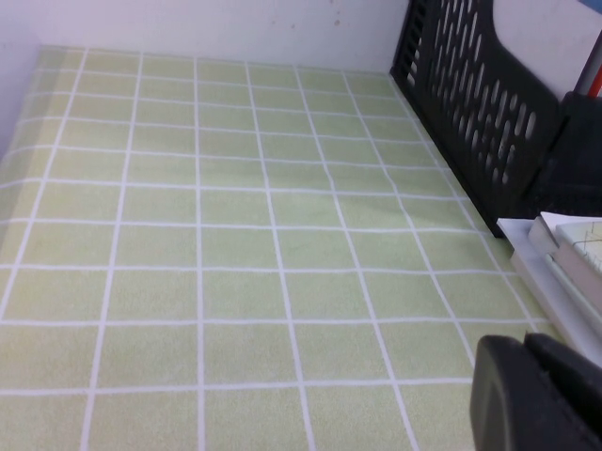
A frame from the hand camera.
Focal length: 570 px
How far apart, point to point, are pixel (354, 281) and pixel (239, 35)?
1. 319 mm
2. 186 mm
Answer: 1
What's the depth of pixel (354, 281) in this frame?
1. 352 mm
2. 173 mm
Answer: 1
Which is nearest the camera out of pixel (132, 187) and pixel (304, 304)?
1. pixel (132, 187)
2. pixel (304, 304)
Answer: 2
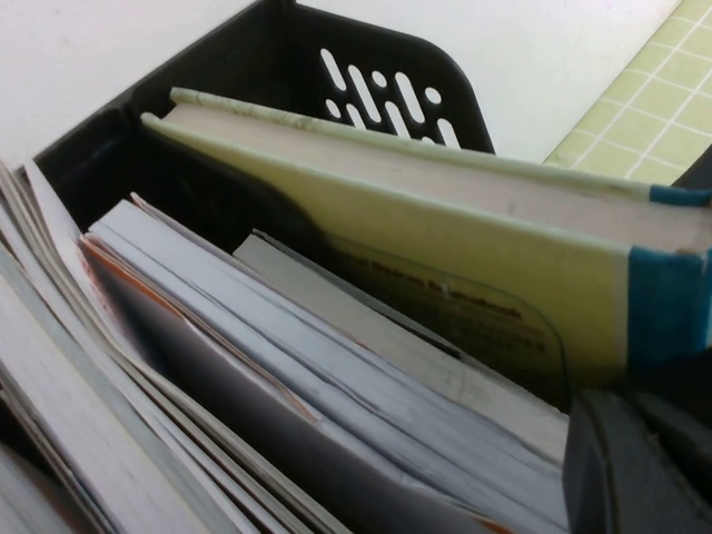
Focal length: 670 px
How far apart, point to point, are pixel (690, 508) and pixel (628, 408)?
Answer: 28 mm.
What's the depth of pixel (690, 508) in this frame?
1. 282 mm
2. 149 mm
3. 79 mm
4. 534 mm
Answer: 3
Which is nearest the camera out of pixel (681, 492) and pixel (628, 408)?
1. pixel (681, 492)
2. pixel (628, 408)
Answer: 1
